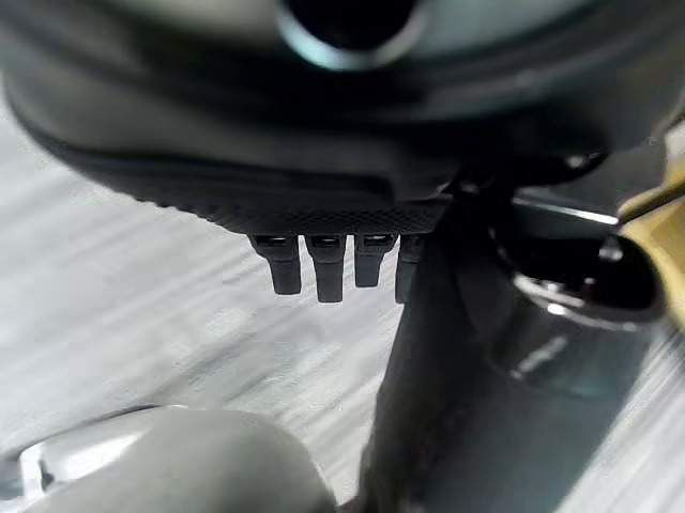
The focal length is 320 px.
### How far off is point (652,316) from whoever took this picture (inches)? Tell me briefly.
Looks like 2.0 in.

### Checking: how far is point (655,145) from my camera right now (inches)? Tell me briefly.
About 2.3 in from the camera.

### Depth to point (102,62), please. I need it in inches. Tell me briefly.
Estimated at 1.8 in.

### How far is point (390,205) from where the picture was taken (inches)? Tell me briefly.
It's roughly 2.9 in from the lens.

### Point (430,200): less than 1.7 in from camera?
nope

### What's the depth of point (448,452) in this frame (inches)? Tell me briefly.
Roughly 2.6 in from the viewpoint.

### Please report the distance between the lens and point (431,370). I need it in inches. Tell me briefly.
Depth: 2.6 in.

